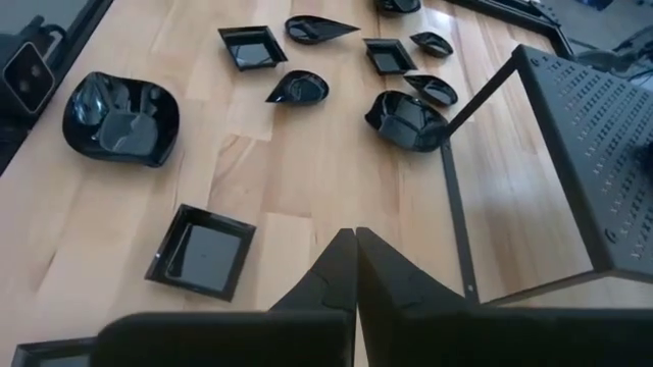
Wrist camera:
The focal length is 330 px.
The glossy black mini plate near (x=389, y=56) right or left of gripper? Right
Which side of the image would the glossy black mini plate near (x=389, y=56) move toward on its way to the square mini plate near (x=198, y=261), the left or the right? Left
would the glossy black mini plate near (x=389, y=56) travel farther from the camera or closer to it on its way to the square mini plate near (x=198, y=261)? Closer
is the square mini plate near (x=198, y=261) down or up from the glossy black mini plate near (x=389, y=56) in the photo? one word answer Down
